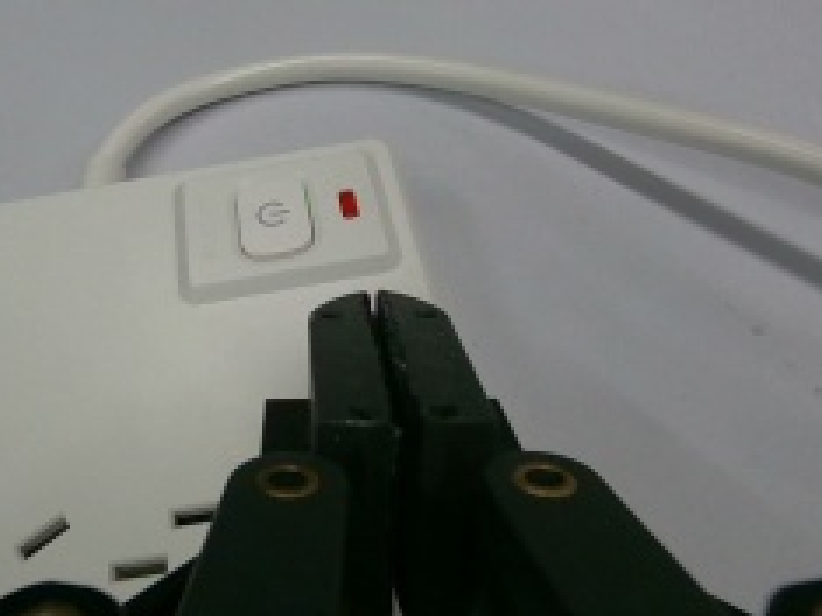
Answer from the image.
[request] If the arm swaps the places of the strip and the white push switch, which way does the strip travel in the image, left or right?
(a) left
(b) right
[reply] b
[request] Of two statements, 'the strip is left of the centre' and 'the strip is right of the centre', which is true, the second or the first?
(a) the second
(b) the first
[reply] b
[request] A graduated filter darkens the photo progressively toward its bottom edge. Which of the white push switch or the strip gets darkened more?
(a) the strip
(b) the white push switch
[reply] a
